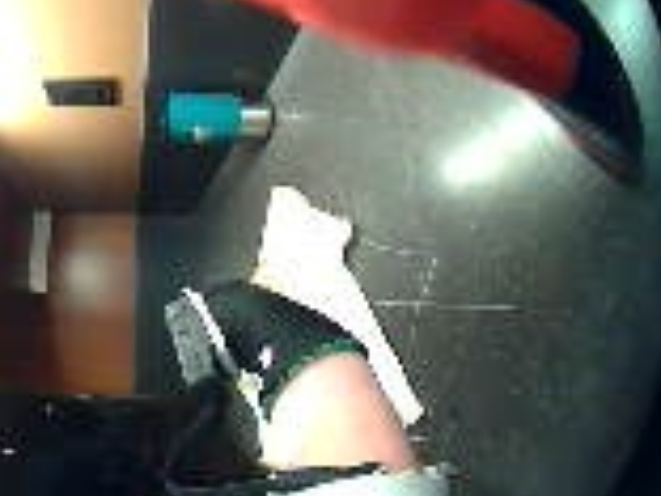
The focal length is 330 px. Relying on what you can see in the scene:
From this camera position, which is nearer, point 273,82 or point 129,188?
point 273,82

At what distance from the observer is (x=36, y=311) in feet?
2.552

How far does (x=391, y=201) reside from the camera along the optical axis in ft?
1.113

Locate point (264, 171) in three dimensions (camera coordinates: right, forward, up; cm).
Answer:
(-11.0, 58.7, 13.5)

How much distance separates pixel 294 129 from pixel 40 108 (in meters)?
0.452

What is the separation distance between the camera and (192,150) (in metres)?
0.673

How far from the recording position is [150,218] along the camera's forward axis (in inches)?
41.26

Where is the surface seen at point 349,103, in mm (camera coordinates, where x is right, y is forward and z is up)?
(31, 376, 156)

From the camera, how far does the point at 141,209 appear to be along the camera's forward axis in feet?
3.199

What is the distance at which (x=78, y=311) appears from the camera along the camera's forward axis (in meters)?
0.864

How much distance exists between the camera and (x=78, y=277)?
87.8 cm

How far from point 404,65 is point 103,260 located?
3.472 ft

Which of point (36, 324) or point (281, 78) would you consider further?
point (36, 324)

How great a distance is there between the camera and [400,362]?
1.071ft

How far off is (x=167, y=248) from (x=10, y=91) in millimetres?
804

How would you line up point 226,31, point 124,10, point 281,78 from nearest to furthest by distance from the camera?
point 124,10, point 226,31, point 281,78

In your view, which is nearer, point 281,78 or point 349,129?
point 349,129

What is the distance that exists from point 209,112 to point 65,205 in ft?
2.473

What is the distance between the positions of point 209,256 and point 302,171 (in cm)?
55.5

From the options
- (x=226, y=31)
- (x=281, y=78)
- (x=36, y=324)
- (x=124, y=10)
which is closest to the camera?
(x=124, y=10)

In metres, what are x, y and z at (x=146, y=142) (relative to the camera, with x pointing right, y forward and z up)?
(-0.359, 0.585, 0.223)

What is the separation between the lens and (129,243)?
0.995m

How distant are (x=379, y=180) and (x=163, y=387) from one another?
1012 mm
